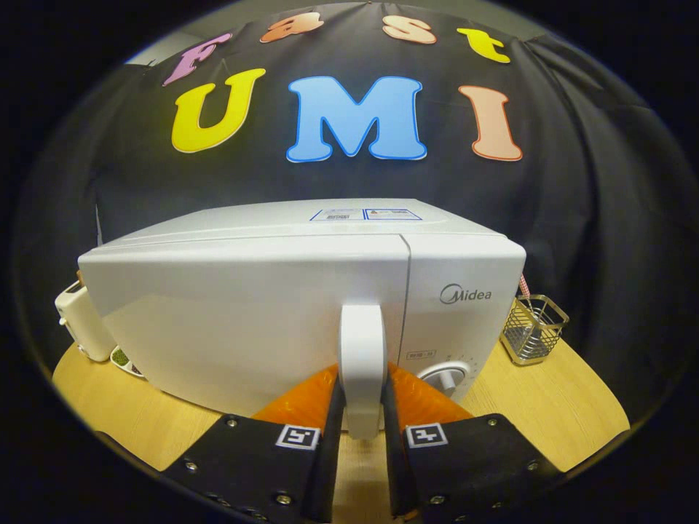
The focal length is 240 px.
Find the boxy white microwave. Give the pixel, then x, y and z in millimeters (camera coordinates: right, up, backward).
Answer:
(242, 312), at (-61, -32, -123)

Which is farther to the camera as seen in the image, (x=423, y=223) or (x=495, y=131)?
(x=495, y=131)

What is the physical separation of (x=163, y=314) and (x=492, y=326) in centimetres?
22.8

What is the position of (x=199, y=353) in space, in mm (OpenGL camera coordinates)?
(-116, -77, -141)

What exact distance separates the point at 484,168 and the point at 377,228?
1.875ft

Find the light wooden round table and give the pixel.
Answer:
(547,407)

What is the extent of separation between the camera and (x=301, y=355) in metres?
0.13

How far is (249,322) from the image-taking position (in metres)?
0.13

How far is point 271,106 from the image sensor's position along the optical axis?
0.48 meters

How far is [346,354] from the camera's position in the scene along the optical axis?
0.330 ft

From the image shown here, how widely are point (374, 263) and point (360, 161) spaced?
0.51m

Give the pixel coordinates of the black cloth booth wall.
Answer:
(592, 204)

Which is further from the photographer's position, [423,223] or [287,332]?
[423,223]

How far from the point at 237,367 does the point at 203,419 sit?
19.0 cm

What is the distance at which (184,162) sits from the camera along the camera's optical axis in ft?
1.69

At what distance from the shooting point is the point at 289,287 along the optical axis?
116mm

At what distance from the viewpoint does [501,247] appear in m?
0.11

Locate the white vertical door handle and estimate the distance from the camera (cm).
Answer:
(362,368), 9.9 cm

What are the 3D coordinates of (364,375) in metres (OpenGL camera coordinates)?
(0.006, -0.060, -0.099)

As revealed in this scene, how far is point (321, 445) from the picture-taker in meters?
0.06

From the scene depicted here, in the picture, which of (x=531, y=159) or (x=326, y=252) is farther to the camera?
(x=531, y=159)
